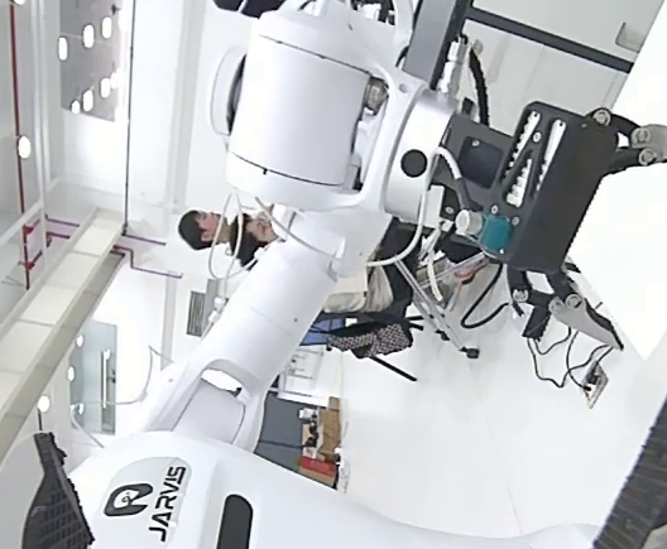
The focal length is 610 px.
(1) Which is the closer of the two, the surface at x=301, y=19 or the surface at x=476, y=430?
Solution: surface at x=301, y=19
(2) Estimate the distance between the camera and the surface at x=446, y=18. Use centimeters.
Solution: 100.3
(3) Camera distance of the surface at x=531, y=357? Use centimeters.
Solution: 242.1
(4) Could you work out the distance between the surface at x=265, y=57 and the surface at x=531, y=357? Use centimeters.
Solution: 225.4
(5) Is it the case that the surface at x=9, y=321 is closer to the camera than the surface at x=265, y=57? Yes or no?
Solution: no
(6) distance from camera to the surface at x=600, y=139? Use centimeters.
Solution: 25.5
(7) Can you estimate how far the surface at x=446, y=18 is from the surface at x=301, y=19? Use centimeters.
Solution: 70.7
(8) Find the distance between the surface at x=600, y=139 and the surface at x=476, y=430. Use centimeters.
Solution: 265.8
